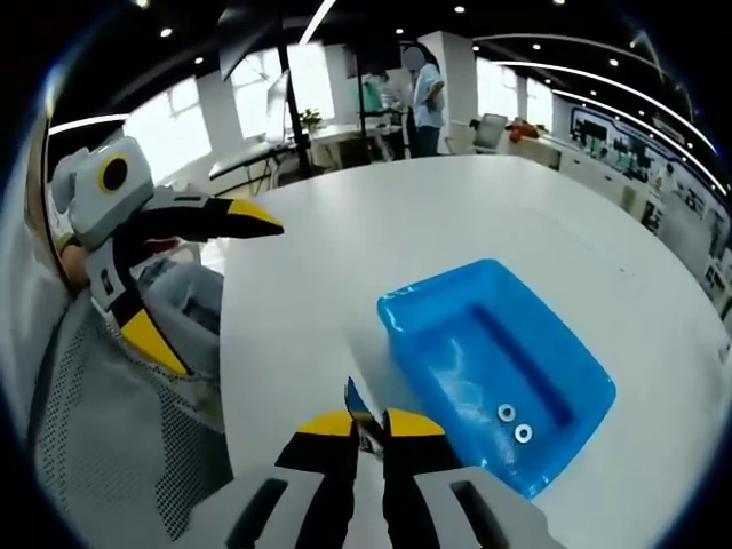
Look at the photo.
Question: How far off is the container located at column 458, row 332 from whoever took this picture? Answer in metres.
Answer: 0.206 metres

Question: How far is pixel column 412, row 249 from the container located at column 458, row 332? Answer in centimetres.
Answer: 14.2 centimetres

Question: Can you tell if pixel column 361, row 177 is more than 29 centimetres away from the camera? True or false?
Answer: true

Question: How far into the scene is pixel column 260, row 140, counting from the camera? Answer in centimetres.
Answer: 292.2 centimetres

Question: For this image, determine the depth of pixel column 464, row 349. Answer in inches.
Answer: 7.6 inches

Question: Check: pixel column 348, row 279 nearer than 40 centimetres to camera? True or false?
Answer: true

